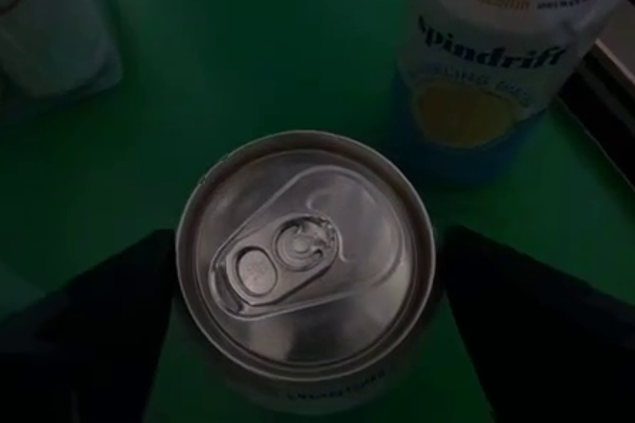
To aim the arm at the Spindrift can at [507, 30], jog it 6.6 cm right and 4.6 cm up.
The camera depth at the loose can at [303, 259] is 10.6 cm.
In the pointing direction, the distance still to close between the jaws and the Spindrift can at [507, 30] is 5.1 cm.
